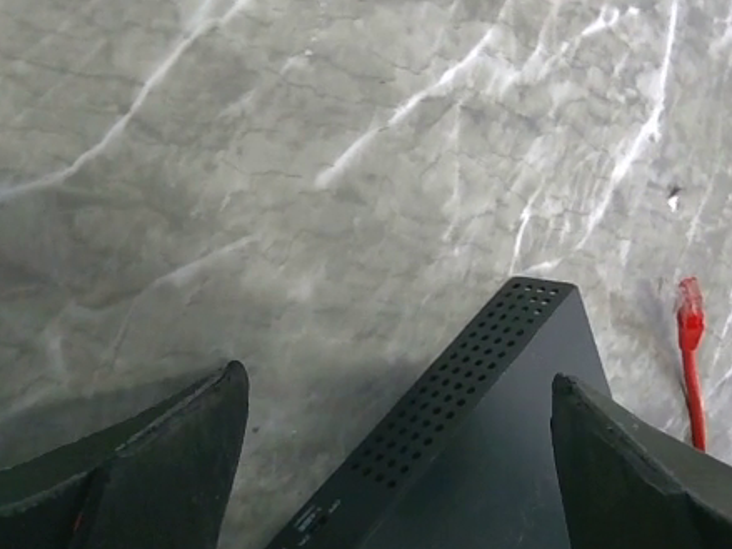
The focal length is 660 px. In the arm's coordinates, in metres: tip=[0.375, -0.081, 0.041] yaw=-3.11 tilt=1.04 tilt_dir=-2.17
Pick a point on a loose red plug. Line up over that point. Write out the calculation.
Loose red plug: pixel (691, 312)
Going straight down, the gripper lands at: (320, 366)
Offset right in the picture ≈ 0.183 m
Offset up in the picture ≈ 0.002 m
Picture right, in the arm's axes = (cos(yaw), sin(yaw)) = (cos(-3.11), sin(-3.11)) = (-1.000, -0.032)
Picture up, in the arm's axes = (-sin(yaw), cos(yaw)) = (0.032, -1.000)
Move = offset right × picture right + offset up × picture up = 0.183 × (-1.000, -0.032) + 0.002 × (0.032, -1.000) = (-0.183, -0.008) m
Goal = tip + move = (0.375, -0.081) + (-0.183, -0.008) = (0.192, -0.089) m
Distance to move = √((-0.183)² + (-0.008)²) = 0.183 m
Lined up already (within 0.02 m)? 0.183 ≥ 0.02, so no
